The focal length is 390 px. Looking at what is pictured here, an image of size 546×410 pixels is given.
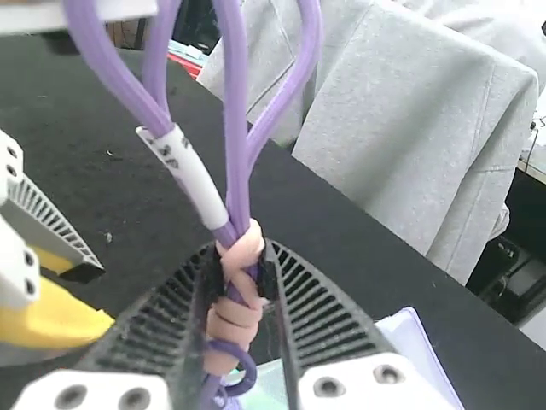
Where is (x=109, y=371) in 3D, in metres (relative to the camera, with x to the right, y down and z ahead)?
(-0.030, 0.033, 0.075)

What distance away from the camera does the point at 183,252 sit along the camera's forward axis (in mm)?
320

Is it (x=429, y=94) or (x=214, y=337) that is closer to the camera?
(x=214, y=337)

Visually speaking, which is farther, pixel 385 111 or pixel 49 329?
pixel 385 111

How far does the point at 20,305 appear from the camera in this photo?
11.3 centimetres

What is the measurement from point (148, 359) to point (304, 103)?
64.0 cm

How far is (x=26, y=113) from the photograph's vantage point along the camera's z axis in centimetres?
40.2

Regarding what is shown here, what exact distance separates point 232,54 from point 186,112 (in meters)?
0.480

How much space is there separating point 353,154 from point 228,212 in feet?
1.814

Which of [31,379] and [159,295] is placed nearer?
[159,295]

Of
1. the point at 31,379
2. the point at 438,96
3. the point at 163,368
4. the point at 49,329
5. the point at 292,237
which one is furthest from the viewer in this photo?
the point at 438,96

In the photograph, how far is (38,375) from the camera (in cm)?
20.6

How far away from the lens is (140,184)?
37.3 centimetres

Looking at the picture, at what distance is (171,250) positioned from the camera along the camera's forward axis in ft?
1.037

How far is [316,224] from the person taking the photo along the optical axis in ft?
1.411

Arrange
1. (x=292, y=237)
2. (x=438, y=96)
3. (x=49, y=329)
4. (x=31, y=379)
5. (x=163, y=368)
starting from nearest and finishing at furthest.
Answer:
(x=163, y=368) < (x=49, y=329) < (x=31, y=379) < (x=292, y=237) < (x=438, y=96)

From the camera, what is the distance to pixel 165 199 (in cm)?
36.9

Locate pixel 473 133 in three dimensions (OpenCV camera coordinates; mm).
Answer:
(286, -91, 541)

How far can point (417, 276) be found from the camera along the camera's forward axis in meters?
0.416

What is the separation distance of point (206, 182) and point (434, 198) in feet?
1.822

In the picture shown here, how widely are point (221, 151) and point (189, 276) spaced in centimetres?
40.0

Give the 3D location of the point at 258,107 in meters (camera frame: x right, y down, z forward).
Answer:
(-0.019, -0.167, 0.703)

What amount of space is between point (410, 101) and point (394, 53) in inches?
2.92
